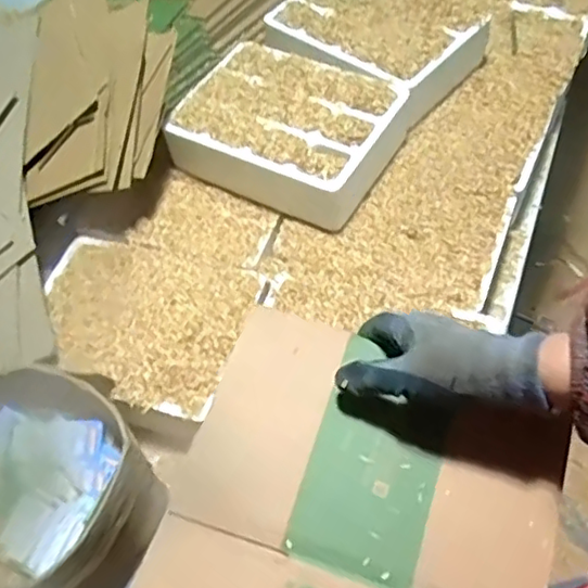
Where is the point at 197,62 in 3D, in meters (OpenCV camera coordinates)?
(-0.133, -0.320, 0.914)

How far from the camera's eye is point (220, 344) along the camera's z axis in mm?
682

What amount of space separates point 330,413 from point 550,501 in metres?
0.17

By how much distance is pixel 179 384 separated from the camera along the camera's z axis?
2.167ft

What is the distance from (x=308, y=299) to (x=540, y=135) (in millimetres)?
391

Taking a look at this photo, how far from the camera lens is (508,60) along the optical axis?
929mm

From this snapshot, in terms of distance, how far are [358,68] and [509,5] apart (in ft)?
1.20

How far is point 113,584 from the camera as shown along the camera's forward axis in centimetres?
58.1

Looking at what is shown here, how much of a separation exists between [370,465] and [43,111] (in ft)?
1.89

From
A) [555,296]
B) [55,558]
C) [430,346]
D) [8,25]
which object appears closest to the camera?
[430,346]

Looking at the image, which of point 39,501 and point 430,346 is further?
point 39,501

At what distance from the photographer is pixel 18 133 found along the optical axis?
0.80m

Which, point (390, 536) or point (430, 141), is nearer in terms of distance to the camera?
point (390, 536)

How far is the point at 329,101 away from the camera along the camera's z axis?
0.79 m

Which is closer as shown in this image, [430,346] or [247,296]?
[430,346]

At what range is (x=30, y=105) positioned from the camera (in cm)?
80.7

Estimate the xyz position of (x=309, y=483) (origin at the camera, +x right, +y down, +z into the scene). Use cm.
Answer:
(1.2, 14.4, 50.3)

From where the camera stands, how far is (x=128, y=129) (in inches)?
29.28

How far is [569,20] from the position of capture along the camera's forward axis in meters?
0.99

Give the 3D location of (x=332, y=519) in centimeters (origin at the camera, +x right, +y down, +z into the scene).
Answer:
(2.9, 16.8, 49.2)

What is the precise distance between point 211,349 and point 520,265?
1.316 ft

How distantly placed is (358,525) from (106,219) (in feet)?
1.66

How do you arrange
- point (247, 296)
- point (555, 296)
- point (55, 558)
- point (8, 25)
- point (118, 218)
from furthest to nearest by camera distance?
point (555, 296)
point (8, 25)
point (118, 218)
point (247, 296)
point (55, 558)
